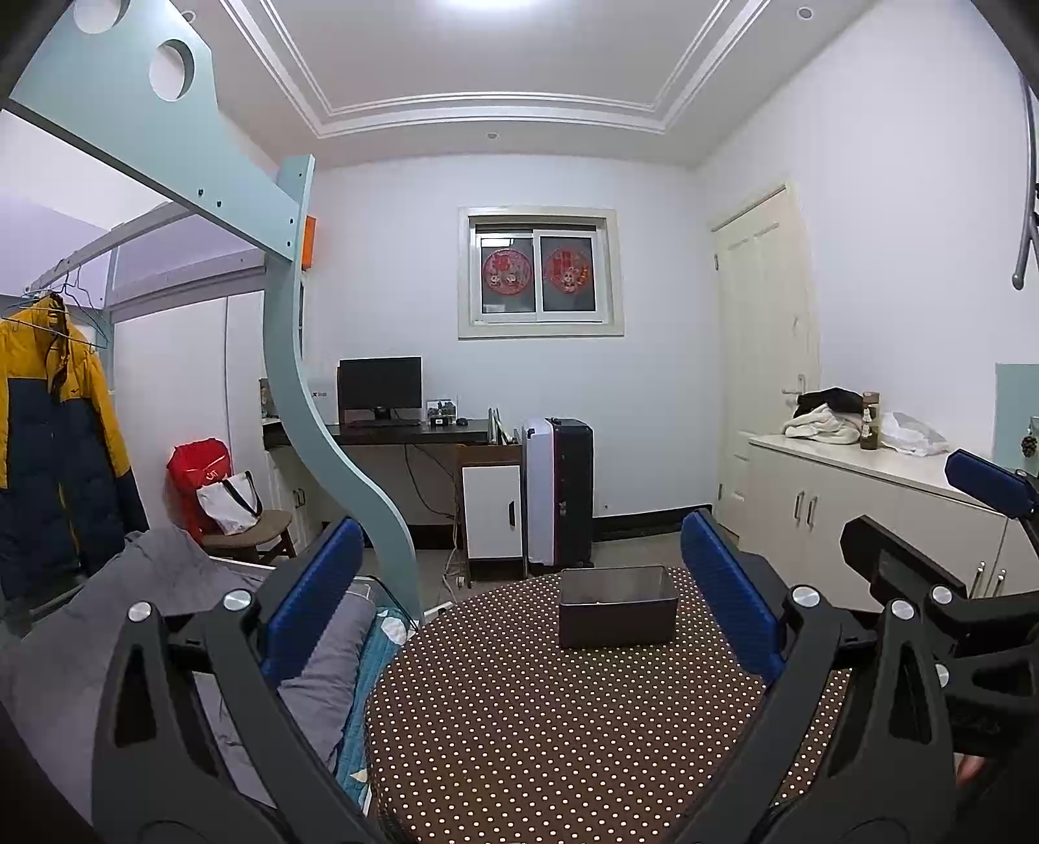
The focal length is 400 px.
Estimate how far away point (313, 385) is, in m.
2.207
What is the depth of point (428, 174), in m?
2.263
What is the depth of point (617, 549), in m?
2.194
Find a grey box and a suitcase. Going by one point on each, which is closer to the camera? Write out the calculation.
Grey box: pixel (608, 608), depth ≈ 39.7 cm
Suitcase: pixel (557, 446), depth ≈ 185.4 cm
Depths: 39.7 < 185.4
Answer: grey box
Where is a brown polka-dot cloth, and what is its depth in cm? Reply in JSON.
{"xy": [503, 737], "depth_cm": 26.8}
